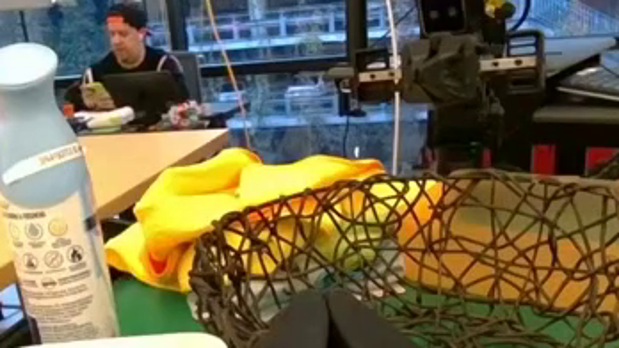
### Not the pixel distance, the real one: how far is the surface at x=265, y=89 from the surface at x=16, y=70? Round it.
Roughly 133 in

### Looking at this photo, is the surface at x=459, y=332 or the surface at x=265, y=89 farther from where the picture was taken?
The surface at x=265, y=89

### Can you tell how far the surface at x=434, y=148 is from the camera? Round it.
Roughly 29 in

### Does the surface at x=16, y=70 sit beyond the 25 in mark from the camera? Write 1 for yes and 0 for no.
0

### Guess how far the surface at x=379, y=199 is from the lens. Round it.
Roughly 20 in

